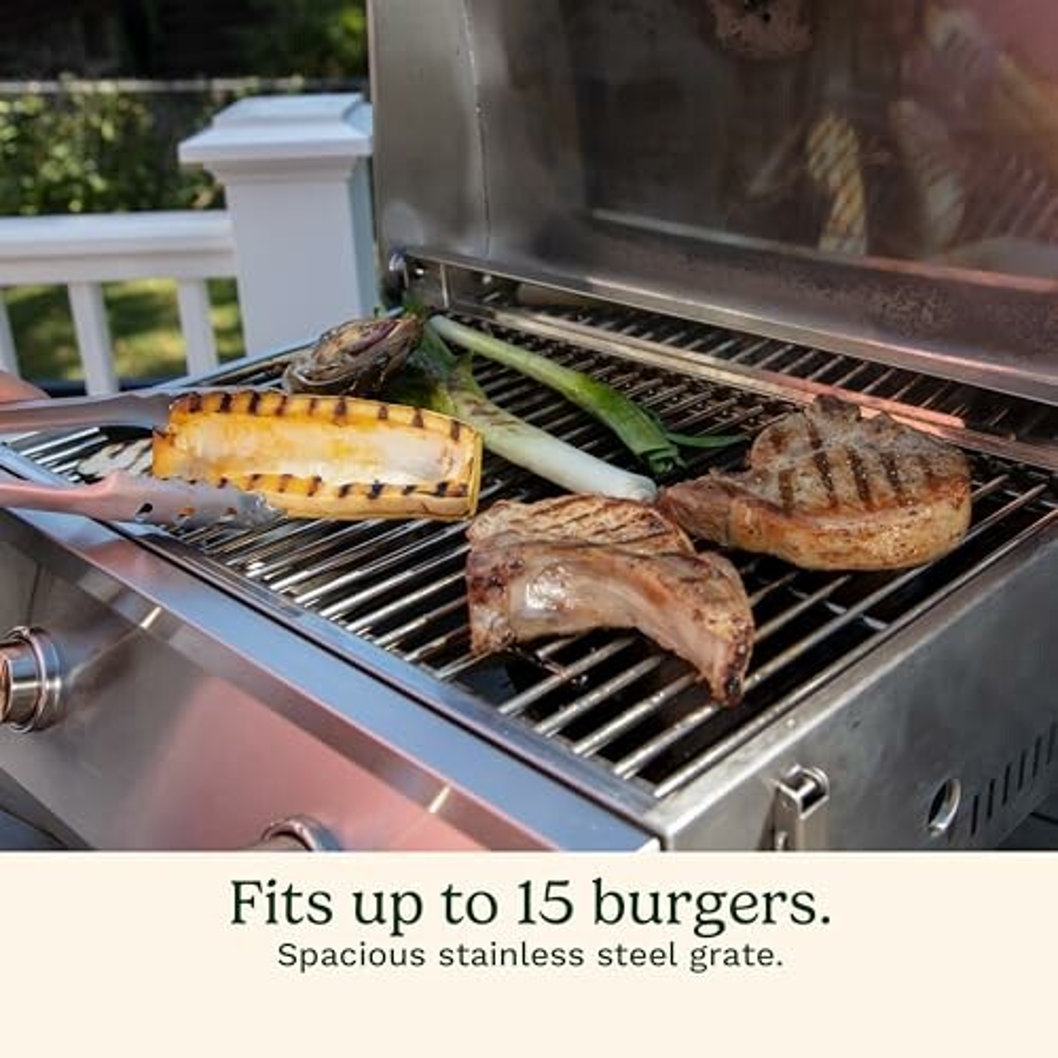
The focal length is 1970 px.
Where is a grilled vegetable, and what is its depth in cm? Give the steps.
Position in the image: (324, 453)
Opposite edges: (155, 436), (477, 475)
Span in pixels = √((477 − 155)² + (475 − 436)²) = 324 px
Real span ≈ 19.5 cm
Depth = focal length × real span ÷ span in pixels = 1970 × 19.5 ÷ 324 = 118.6 cm
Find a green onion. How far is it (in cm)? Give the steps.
Position in the image: (587, 398)
Opposite edges: (434, 316), (718, 447)
Span in pixels = √((718 − 434)² + (447 − 316)²) = 313 px
Real span ≈ 20.2 cm
Depth = focal length × real span ÷ span in pixels = 1970 × 20.2 ÷ 313 = 127.1 cm
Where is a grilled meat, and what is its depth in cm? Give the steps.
Position in the image: (834, 494)
Opposite edges: (659, 500), (968, 489)
Span in pixels = √((968 − 659)² + (500 − 489)²) = 309 px
Real span ≈ 17.6 cm
Depth = focal length × real span ÷ span in pixels = 1970 × 17.6 ÷ 309 = 112.2 cm
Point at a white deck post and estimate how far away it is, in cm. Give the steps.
Position in the image: (295, 210)
Opposite edges: (282, 96), (309, 339)
Span in pixels = √((309 − 282)² + (339 − 96)²) = 244 px
Real span ≈ 22.6 cm
Depth = focal length × real span ÷ span in pixels = 1970 × 22.6 ÷ 244 = 182.5 cm
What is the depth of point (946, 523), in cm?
109.6
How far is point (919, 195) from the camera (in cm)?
126.9
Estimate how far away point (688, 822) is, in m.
0.910
